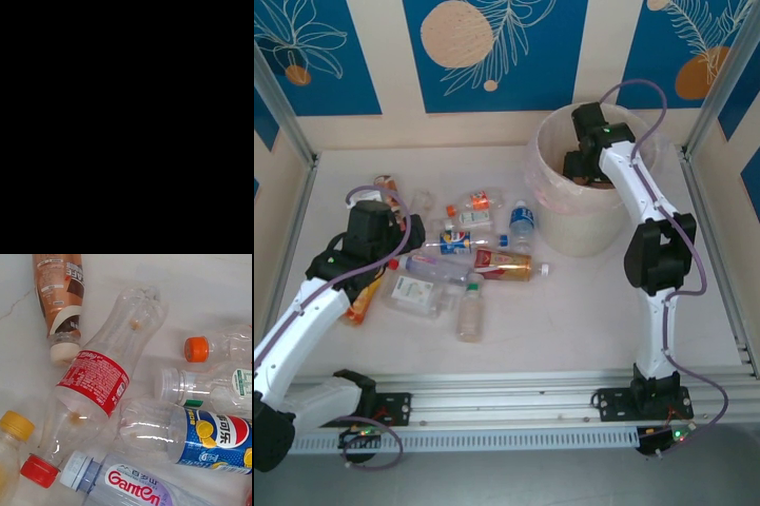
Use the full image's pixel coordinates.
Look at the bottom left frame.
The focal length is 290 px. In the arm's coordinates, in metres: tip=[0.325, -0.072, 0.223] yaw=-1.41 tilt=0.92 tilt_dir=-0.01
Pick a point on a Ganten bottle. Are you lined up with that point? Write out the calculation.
Ganten bottle: at (145, 490)
Going straight down, the gripper lands at: (85, 505)
Error right in the image ≈ 0.048 m
Error up in the image ≈ 0.010 m
Image right, in the arm's axes = (cos(yaw), sin(yaw)) = (cos(-1.41), sin(-1.41)) = (0.160, -0.987)
Image up, in the arm's axes = (-sin(yaw), cos(yaw)) = (0.987, 0.160)
Move = error right × image right + error up × image up = 0.048 × (0.160, -0.987) + 0.010 × (0.987, 0.160) = (0.018, -0.046) m
New position = tip + move = (0.325, -0.072) + (0.018, -0.046) = (0.343, -0.118) m
Length of the move = √(0.018² + (-0.046)²) = 0.049 m
Lined up (within 0.02 m)? 0.049 ≥ 0.02, so no
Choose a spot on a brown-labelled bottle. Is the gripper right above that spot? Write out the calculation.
Brown-labelled bottle: at (58, 282)
Going straight down, the gripper lands at: (85, 505)
Error right in the image ≈ -0.042 m
Error up in the image ≈ 0.222 m
Image right, in the arm's axes = (cos(yaw), sin(yaw)) = (cos(-1.41), sin(-1.41)) = (0.160, -0.987)
Image up, in the arm's axes = (-sin(yaw), cos(yaw)) = (0.987, 0.160)
Move = error right × image right + error up × image up = -0.042 × (0.160, -0.987) + 0.222 × (0.987, 0.160) = (0.212, 0.077) m
New position = tip + move = (0.325, -0.072) + (0.212, 0.077) = (0.537, 0.005) m
Length of the move = √(0.212² + 0.077²) = 0.226 m
Lined up (within 0.02 m)? 0.226 ≥ 0.02, so no
